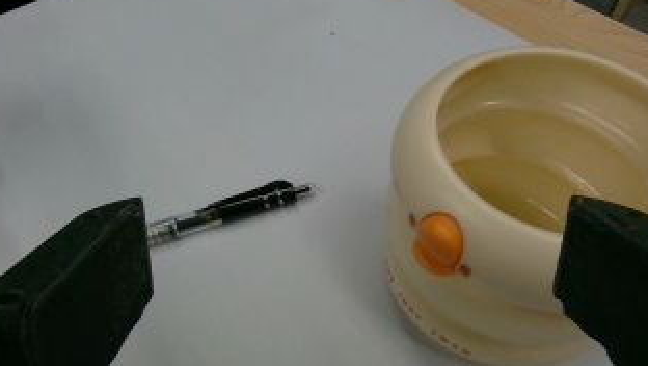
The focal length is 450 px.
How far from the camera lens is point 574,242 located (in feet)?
0.28

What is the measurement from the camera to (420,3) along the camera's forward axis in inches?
14.10

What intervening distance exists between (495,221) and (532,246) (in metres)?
0.01

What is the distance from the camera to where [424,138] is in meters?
0.15

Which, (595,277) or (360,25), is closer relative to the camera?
(595,277)

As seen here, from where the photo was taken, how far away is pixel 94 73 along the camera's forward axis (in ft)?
1.09

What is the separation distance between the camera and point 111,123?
0.984ft

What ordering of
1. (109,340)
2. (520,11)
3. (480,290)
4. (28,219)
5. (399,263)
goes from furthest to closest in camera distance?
(520,11) > (28,219) > (399,263) > (480,290) > (109,340)

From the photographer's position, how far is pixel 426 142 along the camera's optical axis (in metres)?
0.15

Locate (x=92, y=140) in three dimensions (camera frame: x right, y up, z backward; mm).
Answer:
(-152, 28, -292)

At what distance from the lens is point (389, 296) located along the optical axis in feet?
0.72

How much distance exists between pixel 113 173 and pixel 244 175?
82 millimetres

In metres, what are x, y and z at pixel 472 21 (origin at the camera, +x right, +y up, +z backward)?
(0.111, 0.120, -0.340)

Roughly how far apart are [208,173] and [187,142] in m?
0.03

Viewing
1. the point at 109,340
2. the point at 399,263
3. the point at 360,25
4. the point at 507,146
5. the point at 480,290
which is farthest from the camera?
the point at 360,25

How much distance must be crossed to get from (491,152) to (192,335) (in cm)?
16.2

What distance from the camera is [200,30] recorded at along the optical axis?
35.4 centimetres

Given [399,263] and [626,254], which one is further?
[399,263]

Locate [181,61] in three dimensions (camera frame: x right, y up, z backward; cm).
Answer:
(-10.6, 9.1, -33.4)

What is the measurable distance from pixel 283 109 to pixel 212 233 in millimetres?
99

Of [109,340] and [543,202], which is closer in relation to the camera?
[109,340]

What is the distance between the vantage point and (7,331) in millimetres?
55

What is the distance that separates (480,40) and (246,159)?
7.47 inches
